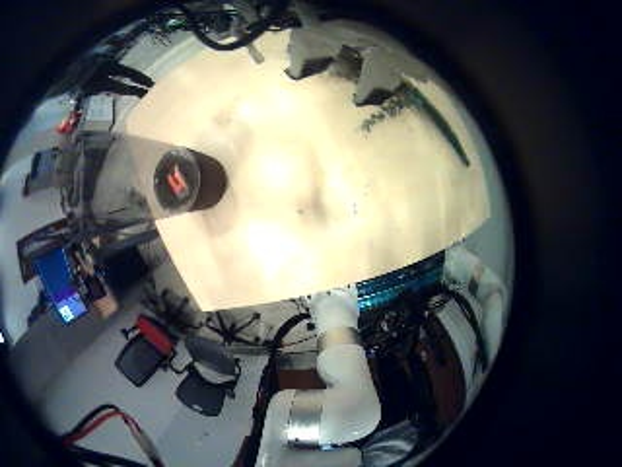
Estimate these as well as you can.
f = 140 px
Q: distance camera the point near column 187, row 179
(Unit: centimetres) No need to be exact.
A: approximately 17cm
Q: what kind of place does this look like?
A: a robotics lab or workspace
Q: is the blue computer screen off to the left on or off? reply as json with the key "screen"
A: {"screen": "on"}
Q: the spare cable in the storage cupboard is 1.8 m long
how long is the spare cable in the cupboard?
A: 1.8 m
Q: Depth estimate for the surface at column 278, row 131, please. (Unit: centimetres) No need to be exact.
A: approximately 21cm
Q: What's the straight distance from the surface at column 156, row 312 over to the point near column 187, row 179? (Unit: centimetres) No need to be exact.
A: approximately 219cm
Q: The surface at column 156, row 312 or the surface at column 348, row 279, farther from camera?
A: the surface at column 156, row 312
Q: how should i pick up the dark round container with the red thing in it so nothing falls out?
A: grip its sides, keep it level
